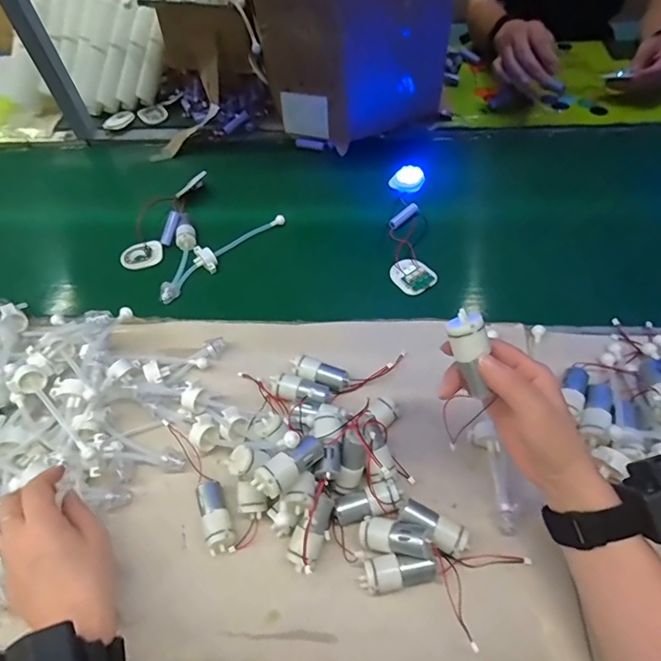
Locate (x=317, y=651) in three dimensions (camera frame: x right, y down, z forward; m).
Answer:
(-0.010, 0.257, 0.371)

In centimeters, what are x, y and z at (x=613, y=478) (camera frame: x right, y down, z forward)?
(25.4, 13.3, 41.7)

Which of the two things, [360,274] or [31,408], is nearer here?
[31,408]

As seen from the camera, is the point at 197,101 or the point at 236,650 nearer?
the point at 236,650

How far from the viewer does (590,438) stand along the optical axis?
442 mm

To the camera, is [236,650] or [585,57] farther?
[585,57]

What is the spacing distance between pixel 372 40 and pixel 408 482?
61.8 centimetres

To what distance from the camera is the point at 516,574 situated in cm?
39.0

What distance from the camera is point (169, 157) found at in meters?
0.82

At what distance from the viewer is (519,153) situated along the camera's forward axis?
0.84 m

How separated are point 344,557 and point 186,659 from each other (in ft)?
0.49

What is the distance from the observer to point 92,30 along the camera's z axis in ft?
2.76

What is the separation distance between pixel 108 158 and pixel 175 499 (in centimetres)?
70.0

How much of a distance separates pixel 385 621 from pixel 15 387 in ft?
1.39

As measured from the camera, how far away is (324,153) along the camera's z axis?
800mm

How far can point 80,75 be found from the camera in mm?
841

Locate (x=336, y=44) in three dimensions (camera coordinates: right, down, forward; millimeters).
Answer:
(9, -417, 677)

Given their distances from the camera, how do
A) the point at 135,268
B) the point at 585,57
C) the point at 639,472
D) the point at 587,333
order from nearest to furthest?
the point at 639,472 < the point at 587,333 < the point at 135,268 < the point at 585,57

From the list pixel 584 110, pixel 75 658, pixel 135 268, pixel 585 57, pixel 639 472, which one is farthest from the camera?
pixel 585 57

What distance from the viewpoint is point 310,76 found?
70.6cm

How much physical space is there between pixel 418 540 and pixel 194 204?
600 mm

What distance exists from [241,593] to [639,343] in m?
0.48

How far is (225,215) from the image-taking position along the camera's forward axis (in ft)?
2.50
